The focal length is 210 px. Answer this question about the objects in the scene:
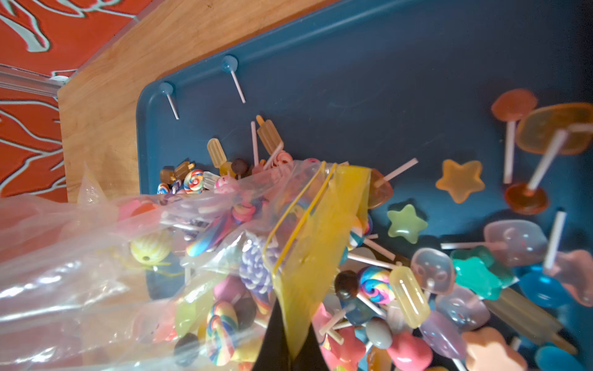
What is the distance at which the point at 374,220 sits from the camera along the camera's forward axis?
0.138 meters

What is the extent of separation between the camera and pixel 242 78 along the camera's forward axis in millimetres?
190

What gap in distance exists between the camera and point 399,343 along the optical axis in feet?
0.400

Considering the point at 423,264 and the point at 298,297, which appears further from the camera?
the point at 423,264

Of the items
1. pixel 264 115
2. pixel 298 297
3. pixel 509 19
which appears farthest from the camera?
pixel 264 115

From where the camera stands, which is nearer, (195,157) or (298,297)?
(298,297)

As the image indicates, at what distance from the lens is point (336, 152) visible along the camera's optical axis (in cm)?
14.9

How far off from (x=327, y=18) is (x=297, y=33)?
2.5 cm

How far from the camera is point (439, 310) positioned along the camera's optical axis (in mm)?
116

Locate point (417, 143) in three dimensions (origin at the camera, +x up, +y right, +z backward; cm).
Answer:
(2.1, 7.6, -12.3)

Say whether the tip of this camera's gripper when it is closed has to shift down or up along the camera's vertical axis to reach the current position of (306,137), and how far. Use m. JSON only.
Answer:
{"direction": "up", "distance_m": 0.082}

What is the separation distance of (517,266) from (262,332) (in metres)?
0.135

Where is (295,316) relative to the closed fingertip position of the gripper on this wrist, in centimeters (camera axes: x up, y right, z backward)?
(0.6, 0.1, 2.2)

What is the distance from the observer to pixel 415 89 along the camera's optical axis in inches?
4.87

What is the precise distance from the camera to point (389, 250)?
13.2cm

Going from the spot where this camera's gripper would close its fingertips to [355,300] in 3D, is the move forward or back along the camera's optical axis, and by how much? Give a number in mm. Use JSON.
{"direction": "forward", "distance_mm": 33}

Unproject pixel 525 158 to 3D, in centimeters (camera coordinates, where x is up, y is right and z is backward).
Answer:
(1.0, 11.5, -10.1)

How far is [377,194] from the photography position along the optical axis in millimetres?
130

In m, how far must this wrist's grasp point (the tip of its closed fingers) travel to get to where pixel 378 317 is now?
0.066

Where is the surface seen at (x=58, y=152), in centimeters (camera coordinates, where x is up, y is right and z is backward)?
(6.3, -56.1, -50.2)

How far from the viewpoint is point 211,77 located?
0.210 m

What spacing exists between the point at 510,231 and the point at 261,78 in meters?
0.187

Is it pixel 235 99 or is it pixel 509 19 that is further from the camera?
pixel 235 99

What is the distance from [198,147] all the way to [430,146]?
209 millimetres

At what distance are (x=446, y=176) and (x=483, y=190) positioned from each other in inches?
0.69

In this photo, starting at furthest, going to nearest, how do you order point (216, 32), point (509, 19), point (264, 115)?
point (216, 32)
point (264, 115)
point (509, 19)

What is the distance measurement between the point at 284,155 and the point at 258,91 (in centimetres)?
6.3
